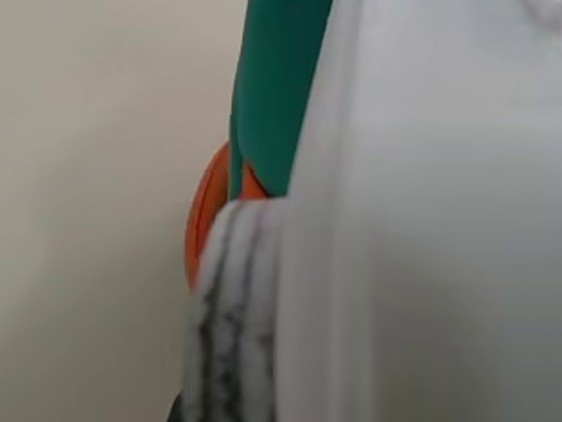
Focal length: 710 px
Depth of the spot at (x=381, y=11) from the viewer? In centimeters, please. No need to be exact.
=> 9
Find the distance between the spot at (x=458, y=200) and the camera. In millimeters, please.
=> 59
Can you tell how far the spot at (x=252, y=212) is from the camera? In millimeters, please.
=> 70
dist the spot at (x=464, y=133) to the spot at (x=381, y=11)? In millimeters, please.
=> 27
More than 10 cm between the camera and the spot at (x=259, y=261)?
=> no
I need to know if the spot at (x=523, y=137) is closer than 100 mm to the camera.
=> yes
